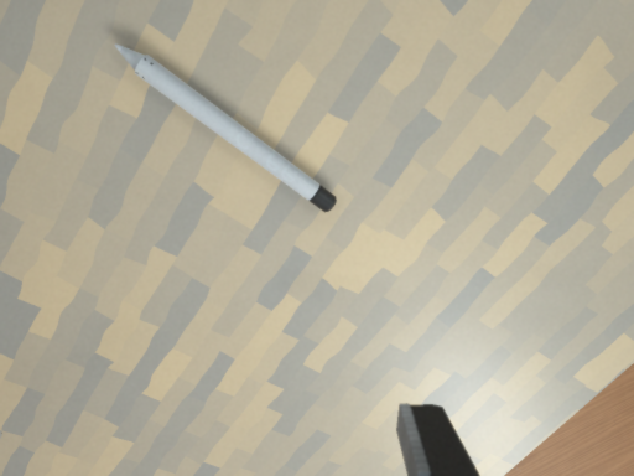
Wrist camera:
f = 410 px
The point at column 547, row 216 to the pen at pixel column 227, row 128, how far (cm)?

14.8 cm.

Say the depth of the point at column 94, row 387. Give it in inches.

8.4 in.

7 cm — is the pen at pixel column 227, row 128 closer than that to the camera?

No.

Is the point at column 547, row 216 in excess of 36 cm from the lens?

No.

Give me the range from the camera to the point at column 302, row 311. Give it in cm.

20.2 cm.

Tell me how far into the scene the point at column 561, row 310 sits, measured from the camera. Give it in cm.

21.1 cm.

